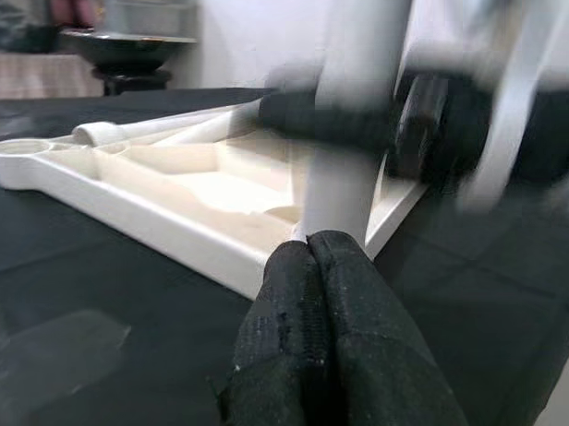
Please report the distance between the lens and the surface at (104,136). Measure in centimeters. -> About 40.0 centimeters.
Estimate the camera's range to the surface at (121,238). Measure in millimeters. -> About 295 millimeters.
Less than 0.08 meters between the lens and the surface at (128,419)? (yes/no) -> No.
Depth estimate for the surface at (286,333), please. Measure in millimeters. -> About 62 millimeters.
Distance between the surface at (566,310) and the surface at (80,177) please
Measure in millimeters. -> About 393 millimeters.
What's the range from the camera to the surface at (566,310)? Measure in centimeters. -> About 28.1 centimeters.
